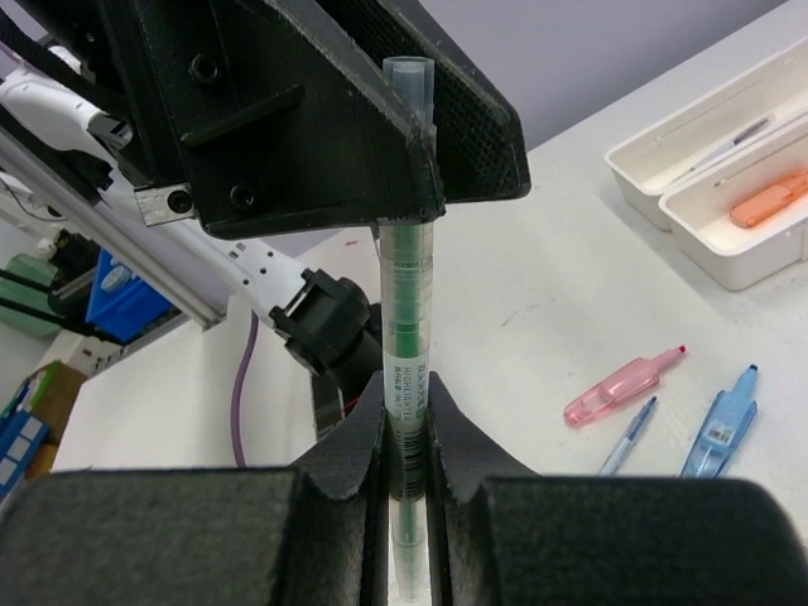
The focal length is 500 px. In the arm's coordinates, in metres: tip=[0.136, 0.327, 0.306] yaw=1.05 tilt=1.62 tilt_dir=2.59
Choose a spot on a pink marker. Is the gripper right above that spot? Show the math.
Pink marker: pixel (621, 388)
Going straight down, the gripper lands at: (409, 370)
Gap right in the picture ≈ 0.052 m
Gap up in the picture ≈ 0.146 m (measured parallel to the ground, though from here the point appears below the landing spot)
Picture right, in the arm's axes = (cos(yaw), sin(yaw)) = (cos(1.05), sin(1.05)) = (0.498, 0.867)
Picture up, in the arm's axes = (-sin(yaw), cos(yaw)) = (-0.867, 0.498)
Move = gap right × picture right + gap up × picture up = 0.052 × (0.498, 0.867) + 0.146 × (-0.867, 0.498) = (-0.101, 0.118) m
Goal = tip + move = (0.136, 0.327) + (-0.101, 0.118) = (0.035, 0.445) m
Distance to move = √((-0.101)² + 0.118²) = 0.155 m
Lined up (within 0.02 m)? 0.155 ≥ 0.02, so no
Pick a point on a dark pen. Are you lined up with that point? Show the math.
Dark pen: pixel (628, 436)
Going straight down, the gripper lands at: (409, 370)
Gap right in the picture ≈ 0.045 m
Gap up in the picture ≈ 0.106 m (measured parallel to the ground, though from here the point appears below the landing spot)
Picture right, in the arm's axes = (cos(yaw), sin(yaw)) = (cos(1.05), sin(1.05)) = (0.498, 0.867)
Picture up, in the arm's axes = (-sin(yaw), cos(yaw)) = (-0.867, 0.498)
Move = gap right × picture right + gap up × picture up = 0.045 × (0.498, 0.867) + 0.106 × (-0.867, 0.498) = (-0.069, 0.092) m
Goal = tip + move = (0.136, 0.327) + (-0.069, 0.092) = (0.067, 0.419) m
Distance to move = √((-0.069)² + 0.092²) = 0.115 m
Lined up (within 0.02 m)? 0.115 ≥ 0.02, so no
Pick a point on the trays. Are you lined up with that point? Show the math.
Trays: pixel (726, 253)
Going straight down, the gripper lands at: (409, 370)
Gap right in the picture ≈ 0.160 m
Gap up in the picture ≈ 0.209 m
Picture right, in the arm's axes = (cos(yaw), sin(yaw)) = (cos(1.05), sin(1.05)) = (0.498, 0.867)
Picture up, in the arm's axes = (-sin(yaw), cos(yaw)) = (-0.867, 0.498)
Move = gap right × picture right + gap up × picture up = 0.160 × (0.498, 0.867) + 0.209 × (-0.867, 0.498) = (-0.102, 0.243) m
Goal = tip + move = (0.136, 0.327) + (-0.102, 0.243) = (0.034, 0.570) m
Distance to move = √((-0.102)² + 0.243²) = 0.264 m
Lined up (within 0.02 m)? 0.264 ≥ 0.02, so no
